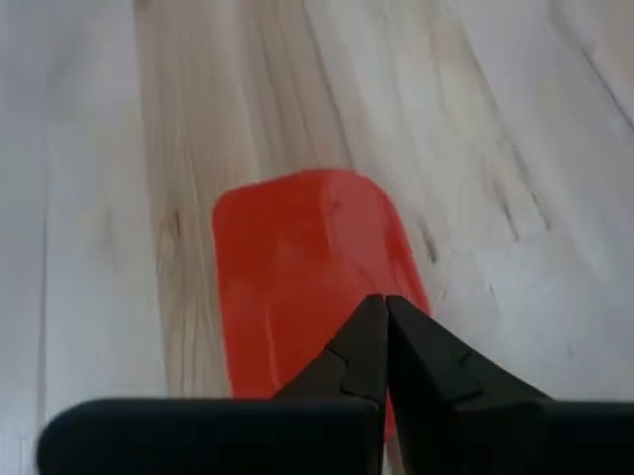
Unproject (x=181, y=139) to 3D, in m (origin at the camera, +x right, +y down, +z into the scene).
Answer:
(-0.053, -0.039, 0.173)

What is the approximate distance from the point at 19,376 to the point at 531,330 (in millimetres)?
172

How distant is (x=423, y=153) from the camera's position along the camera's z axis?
0.146 metres

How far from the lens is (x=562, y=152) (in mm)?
134

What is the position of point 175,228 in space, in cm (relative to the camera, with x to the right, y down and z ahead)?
(-5.2, -0.3, 16.1)

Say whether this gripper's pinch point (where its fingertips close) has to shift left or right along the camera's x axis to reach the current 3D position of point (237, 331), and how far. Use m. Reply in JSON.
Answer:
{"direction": "left", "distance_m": 0.042}

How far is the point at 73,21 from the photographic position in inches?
8.32

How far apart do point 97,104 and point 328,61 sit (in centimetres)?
10.1

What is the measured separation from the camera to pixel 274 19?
0.598 ft

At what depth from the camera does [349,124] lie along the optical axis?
15.7 cm

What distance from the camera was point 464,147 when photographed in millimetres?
143

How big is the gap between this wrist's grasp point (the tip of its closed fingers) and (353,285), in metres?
0.018

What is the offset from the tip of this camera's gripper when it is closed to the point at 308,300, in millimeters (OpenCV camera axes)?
(-21, -1, 18)

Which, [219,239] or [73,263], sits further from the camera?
[73,263]

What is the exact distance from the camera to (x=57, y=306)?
162 millimetres

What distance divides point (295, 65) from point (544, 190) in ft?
0.345

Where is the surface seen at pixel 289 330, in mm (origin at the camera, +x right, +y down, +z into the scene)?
(-8, 27, 126)

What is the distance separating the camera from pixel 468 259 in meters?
0.131

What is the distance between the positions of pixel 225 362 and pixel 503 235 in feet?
0.319

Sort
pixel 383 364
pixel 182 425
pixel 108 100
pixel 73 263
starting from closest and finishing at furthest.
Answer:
pixel 182 425
pixel 383 364
pixel 73 263
pixel 108 100

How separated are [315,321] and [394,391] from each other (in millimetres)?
42

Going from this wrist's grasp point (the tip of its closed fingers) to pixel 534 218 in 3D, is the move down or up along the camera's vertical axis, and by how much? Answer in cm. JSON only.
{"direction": "up", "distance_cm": 2.5}

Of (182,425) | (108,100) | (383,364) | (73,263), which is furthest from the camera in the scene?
(108,100)

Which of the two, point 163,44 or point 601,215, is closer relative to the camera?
point 601,215

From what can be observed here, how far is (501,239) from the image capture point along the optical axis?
13.1 centimetres

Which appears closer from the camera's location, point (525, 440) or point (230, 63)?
point (525, 440)

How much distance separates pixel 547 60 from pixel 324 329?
122 mm
